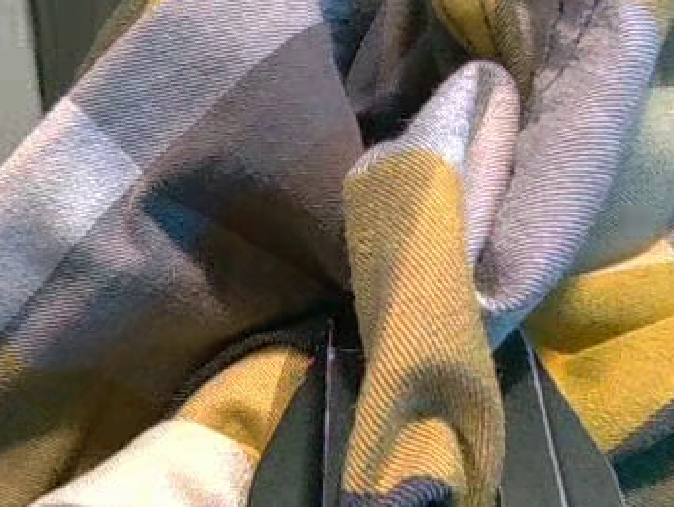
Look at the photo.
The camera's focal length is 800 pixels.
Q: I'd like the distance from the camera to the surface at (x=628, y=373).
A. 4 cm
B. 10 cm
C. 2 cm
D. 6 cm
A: B. 10 cm
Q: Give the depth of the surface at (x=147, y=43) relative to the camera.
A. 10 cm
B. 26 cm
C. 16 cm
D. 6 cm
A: A. 10 cm
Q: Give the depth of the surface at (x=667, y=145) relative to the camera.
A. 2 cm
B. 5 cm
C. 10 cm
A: C. 10 cm
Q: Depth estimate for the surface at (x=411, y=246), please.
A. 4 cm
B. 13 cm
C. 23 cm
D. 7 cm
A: D. 7 cm
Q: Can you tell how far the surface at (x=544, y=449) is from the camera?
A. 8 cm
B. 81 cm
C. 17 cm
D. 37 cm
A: A. 8 cm
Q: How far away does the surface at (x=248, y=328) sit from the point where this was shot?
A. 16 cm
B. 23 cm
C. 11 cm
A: C. 11 cm
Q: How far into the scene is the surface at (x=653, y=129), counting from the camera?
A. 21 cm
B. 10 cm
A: B. 10 cm
